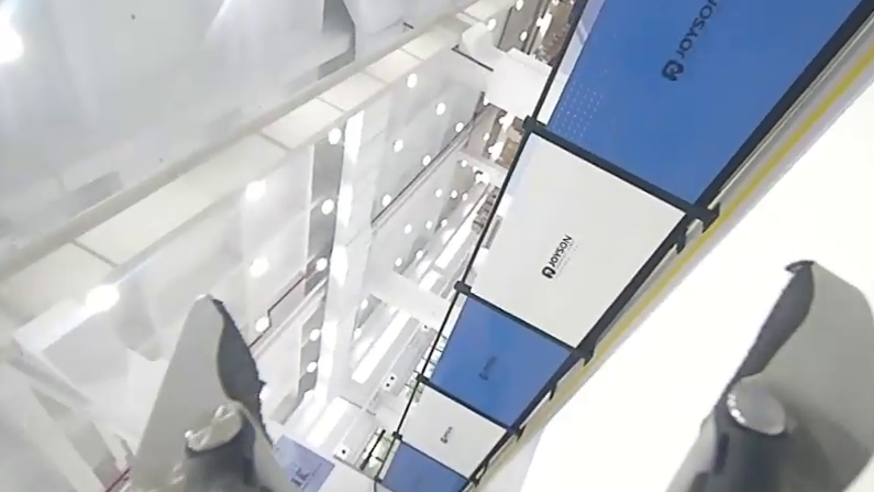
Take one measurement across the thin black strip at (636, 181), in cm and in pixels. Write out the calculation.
Physical span ≈ 103.1 cm
Endpoints: (524, 122), (699, 214)
Apparent span = √((699 - 524)² + (214 - 122)²) = 198 px
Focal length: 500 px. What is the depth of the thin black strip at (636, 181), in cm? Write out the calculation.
Depth = focal length × physical span / apparent span = 500 × 103.1 / 198 = 260.4 cm
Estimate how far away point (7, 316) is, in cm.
332.0
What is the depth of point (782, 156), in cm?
209.3
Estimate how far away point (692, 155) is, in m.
2.425
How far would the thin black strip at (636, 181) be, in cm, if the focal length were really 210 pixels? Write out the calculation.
Depth = focal length × physical span / apparent span = 210 × 103.1 / 198 = 109.3 cm
